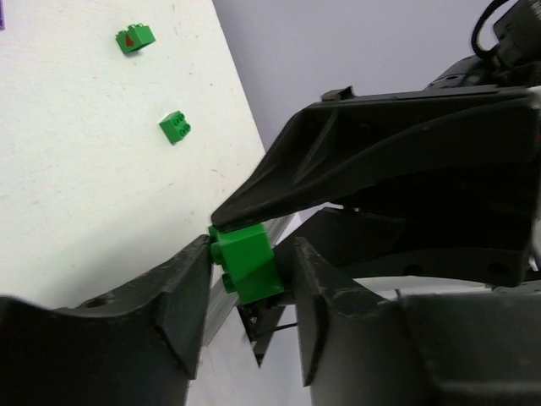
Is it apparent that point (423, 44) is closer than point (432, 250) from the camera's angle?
No

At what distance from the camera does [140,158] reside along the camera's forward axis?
0.398 meters

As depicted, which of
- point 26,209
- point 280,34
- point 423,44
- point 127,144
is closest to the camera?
point 26,209

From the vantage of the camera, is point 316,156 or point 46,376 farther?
point 316,156

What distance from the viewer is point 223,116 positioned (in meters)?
0.611

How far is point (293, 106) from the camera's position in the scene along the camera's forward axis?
0.749 metres

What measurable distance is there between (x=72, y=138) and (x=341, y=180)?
0.961 ft

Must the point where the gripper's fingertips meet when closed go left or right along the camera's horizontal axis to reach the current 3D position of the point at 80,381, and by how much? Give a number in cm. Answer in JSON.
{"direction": "left", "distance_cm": 2.4}

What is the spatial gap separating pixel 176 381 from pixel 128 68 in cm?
41.1

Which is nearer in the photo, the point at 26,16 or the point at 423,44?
the point at 26,16

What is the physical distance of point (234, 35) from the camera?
73.2cm

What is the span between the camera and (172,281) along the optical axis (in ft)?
0.299

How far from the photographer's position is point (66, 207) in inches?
11.81

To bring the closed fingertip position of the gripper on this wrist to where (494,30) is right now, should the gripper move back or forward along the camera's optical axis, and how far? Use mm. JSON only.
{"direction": "forward", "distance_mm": 28}

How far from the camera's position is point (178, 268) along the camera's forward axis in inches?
3.99

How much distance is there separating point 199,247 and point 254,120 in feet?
2.287

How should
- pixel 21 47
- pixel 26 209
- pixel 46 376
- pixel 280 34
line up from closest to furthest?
pixel 46 376, pixel 26 209, pixel 21 47, pixel 280 34

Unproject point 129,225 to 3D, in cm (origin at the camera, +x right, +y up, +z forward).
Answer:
(-14.7, -2.1, 36.3)

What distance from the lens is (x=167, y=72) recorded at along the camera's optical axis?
48.1 centimetres

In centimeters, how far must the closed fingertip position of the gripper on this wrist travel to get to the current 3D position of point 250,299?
2.4

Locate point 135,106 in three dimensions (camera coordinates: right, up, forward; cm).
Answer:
(-15.8, 12.2, 40.7)

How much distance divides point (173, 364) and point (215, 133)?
51.1 centimetres

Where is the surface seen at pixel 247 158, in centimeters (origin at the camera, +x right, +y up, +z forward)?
(-3.4, 9.5, 66.7)

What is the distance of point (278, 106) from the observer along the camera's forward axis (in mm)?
760

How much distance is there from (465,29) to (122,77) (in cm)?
60.4

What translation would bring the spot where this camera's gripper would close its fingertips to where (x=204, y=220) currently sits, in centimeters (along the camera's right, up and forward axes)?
(-8.3, -0.4, 34.1)

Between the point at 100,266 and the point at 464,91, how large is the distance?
0.321m
